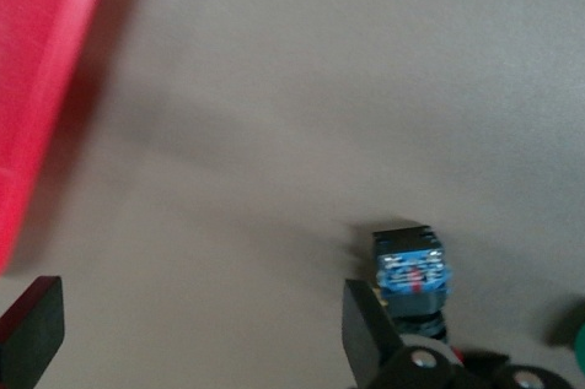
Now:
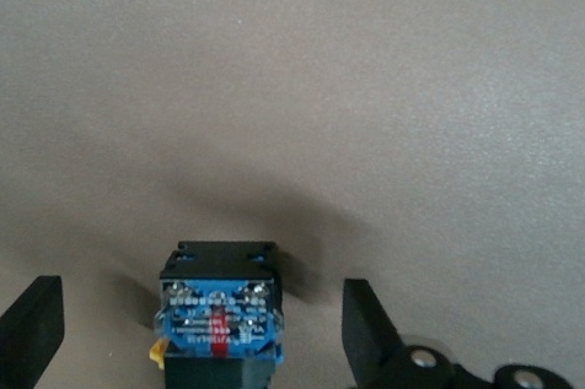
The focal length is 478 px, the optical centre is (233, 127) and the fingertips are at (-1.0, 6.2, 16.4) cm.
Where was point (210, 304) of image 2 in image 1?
[408, 265]
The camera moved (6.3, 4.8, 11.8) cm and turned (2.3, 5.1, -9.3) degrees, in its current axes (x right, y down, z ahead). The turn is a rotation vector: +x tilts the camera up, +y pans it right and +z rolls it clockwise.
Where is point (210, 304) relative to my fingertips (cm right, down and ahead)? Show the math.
Match in image 1: (408, 265)
Lens distortion: small
With the camera's turn undone = (408, 265) rotated by (-2.3, -5.1, 9.3) degrees = (338, 305)
Disparity in x = 338 − 210 = 128 px
Pixels from centre = 338 − 233 = 105 px
Depth = (focal length × move right − pixels from centre × move ahead) / disparity = (478 × 6.3 − 105 × 11.8) / 128 = (3011.4 − 1239) / 128 = 1772.4 / 128 = 13.8 cm
Right of the camera = (x − centre x) × depth / focal length = (210 − 233) × 13.8 / 478 = -0.7 cm
Down from the camera = (y − centre y) × depth / focal length = (304 − 127) × 13.8 / 478 = 5.1 cm
Offset = (right, down, depth) − fingertips = (-0.7, 5.1, 13.8) − (-1.0, 6.2, 16.4) = (0.3, -1.1, -2.6) cm
Would closing now pinch that exact spot? maybe
